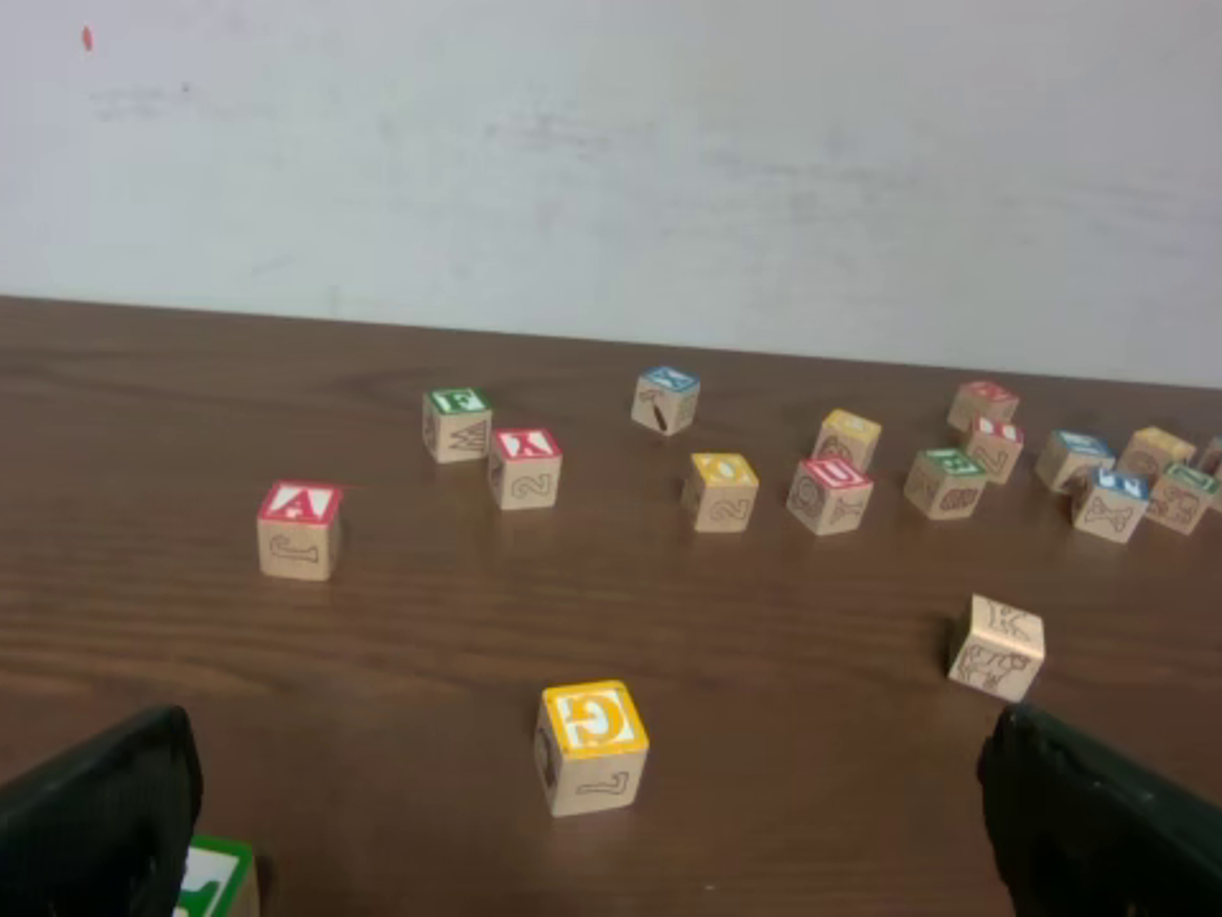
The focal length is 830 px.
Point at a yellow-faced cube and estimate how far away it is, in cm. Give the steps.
Pixel: (591, 747)
Edge pixels: (583, 686), (598, 807)
Size in pixels = √((598 − 583)² + (807 − 686)²) = 122 px
Physical size ≈ 4.0 cm
Depth = focal length × physical size / size in pixels = 830 × 4.0 / 122 = 27.2 cm
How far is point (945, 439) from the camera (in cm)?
57.1
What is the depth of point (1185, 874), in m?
0.062
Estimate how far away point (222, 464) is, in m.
0.427
